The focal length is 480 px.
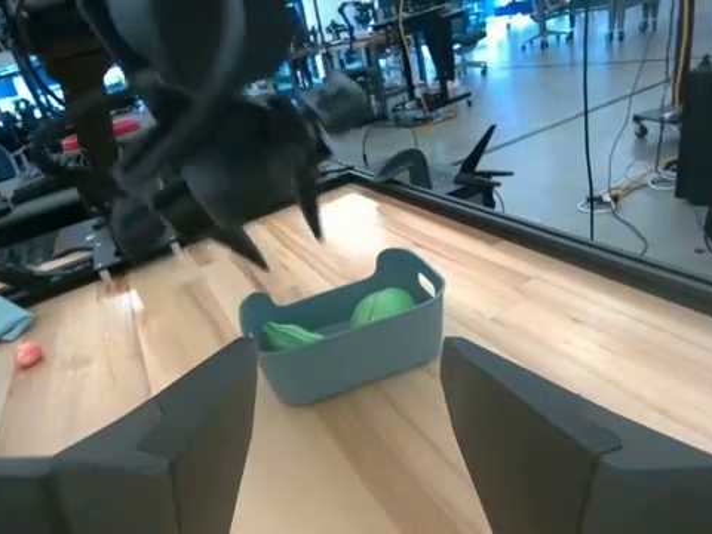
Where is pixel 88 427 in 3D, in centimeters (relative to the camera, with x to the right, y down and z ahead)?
(-22.7, 13.7, 38.5)

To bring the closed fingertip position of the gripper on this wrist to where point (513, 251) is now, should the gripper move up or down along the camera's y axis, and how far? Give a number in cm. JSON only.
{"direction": "up", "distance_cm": 3.5}

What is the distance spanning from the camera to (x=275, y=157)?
0.25 meters

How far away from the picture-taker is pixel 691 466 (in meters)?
0.05

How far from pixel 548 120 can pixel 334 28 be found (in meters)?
1.94

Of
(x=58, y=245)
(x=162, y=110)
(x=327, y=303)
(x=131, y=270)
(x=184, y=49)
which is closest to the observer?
(x=184, y=49)

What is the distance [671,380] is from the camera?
323 mm

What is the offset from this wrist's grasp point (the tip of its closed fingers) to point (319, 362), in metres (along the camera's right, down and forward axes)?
(-0.026, 0.047, 0.224)

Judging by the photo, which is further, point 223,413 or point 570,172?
point 570,172

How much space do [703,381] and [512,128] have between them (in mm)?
3623

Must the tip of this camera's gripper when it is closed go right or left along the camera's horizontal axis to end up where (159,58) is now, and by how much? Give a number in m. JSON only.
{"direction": "left", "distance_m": 0.079}

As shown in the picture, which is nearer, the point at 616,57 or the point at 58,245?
the point at 58,245

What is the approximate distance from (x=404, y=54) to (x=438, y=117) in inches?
24.56

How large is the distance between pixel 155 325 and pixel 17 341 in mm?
195

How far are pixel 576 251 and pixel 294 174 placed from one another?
0.32 m

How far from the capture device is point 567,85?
4.38 metres

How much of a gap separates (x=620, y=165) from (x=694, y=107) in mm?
695

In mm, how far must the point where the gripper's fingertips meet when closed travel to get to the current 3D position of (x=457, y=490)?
208

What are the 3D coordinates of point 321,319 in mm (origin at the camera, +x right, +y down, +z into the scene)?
(-32, 47, 432)

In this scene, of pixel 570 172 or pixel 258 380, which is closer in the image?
pixel 258 380

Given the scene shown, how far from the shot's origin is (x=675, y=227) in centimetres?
211.8

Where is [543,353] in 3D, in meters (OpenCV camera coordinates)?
(0.137, 0.064, 0.368)

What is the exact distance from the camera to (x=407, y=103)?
4.36 meters

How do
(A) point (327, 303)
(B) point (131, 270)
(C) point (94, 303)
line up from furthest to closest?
(B) point (131, 270)
(C) point (94, 303)
(A) point (327, 303)

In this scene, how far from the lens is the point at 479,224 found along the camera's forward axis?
1.869ft

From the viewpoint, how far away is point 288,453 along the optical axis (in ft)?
1.06

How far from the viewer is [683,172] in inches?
88.70
